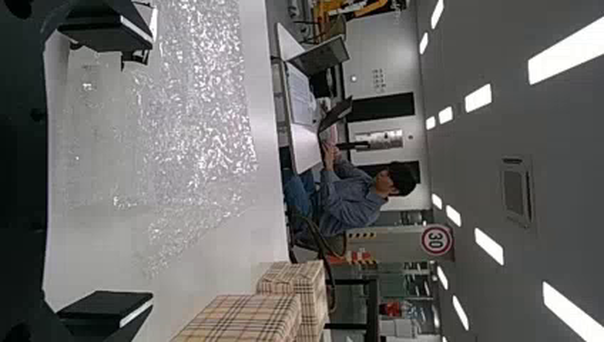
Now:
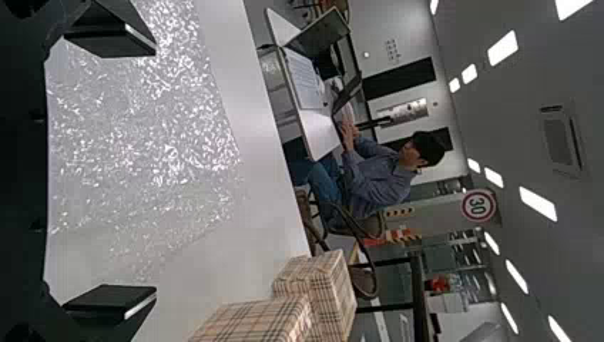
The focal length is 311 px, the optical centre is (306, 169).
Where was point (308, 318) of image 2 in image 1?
[299, 315]
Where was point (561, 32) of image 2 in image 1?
[530, 95]
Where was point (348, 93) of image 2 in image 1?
[336, 115]
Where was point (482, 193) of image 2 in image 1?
[441, 228]
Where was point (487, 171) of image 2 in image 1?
[448, 209]
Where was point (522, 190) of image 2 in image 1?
[477, 231]
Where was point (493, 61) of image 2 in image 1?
[468, 108]
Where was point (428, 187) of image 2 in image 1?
[391, 215]
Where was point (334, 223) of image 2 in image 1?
[301, 235]
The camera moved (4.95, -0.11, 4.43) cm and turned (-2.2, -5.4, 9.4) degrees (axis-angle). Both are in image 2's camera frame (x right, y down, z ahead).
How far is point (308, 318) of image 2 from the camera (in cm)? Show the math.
Same point in image 1: (299, 315)
Lens distortion: small
Corrected for the turn = (299, 315) rotated by (2.2, 5.4, -9.4) degrees = (351, 298)
Disparity in x = 351 - 308 = 43 px
Pixels from centre = 351 - 306 = 45 px
Depth = (focal length × move right - pixels from centre × move ahead) / disparity = (311 × 4.95 - 45 × 4.43) / 43 = (1539.45 - 199.35) / 43 = 1340.1 / 43 = 31.2 cm
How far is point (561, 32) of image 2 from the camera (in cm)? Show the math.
Same point in image 1: (530, 95)
Lens distortion: small
Corrected for the turn = (530, 95) rotated by (2.2, 5.4, -9.4) degrees = (563, 35)
Disparity in y = 35 - 32 = 3 px, too small to triangulate
Depth by eye ≈ 304.1 cm
